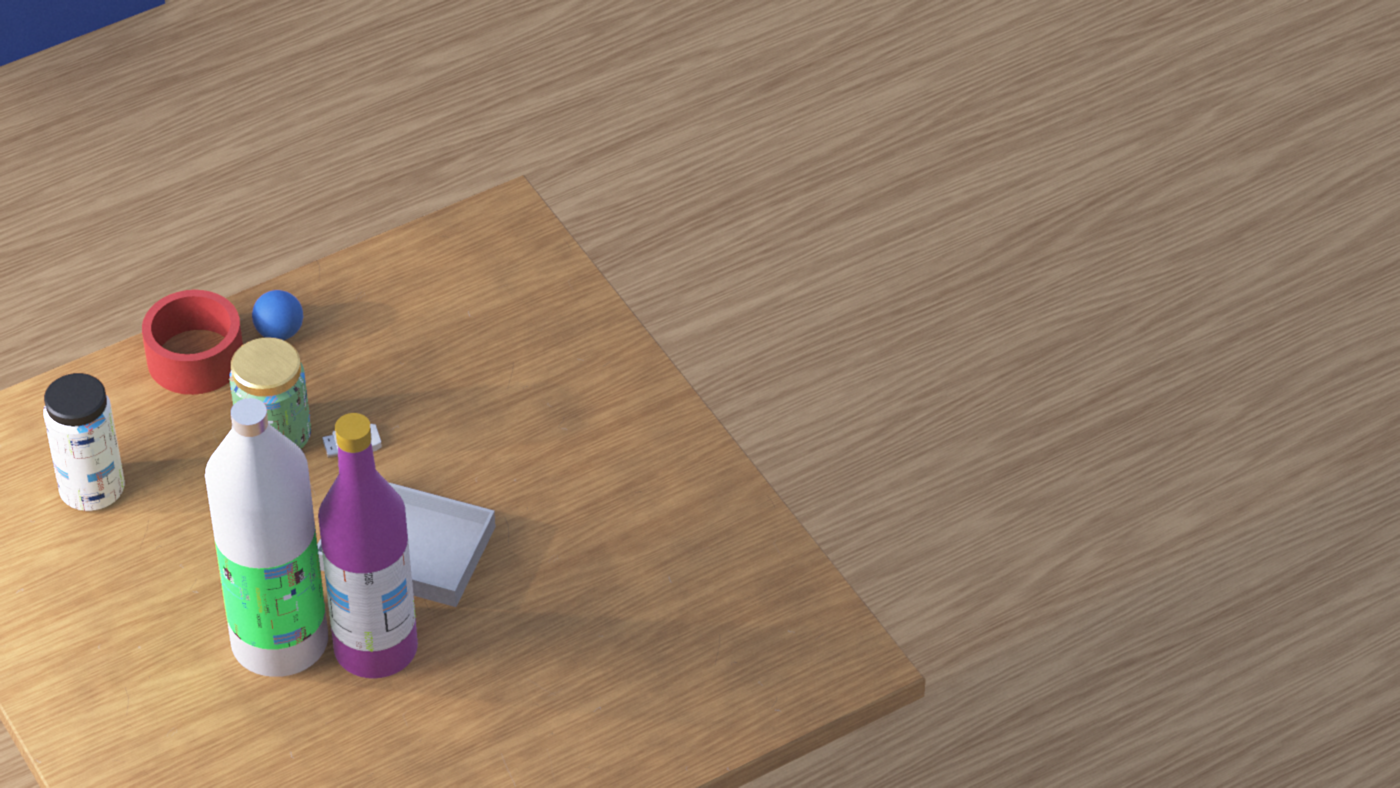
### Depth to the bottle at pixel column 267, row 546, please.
3.18 m

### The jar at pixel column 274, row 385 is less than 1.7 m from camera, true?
no

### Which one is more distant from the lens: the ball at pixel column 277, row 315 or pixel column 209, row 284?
pixel column 209, row 284

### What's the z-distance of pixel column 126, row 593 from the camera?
3.38 m

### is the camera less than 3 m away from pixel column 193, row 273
no

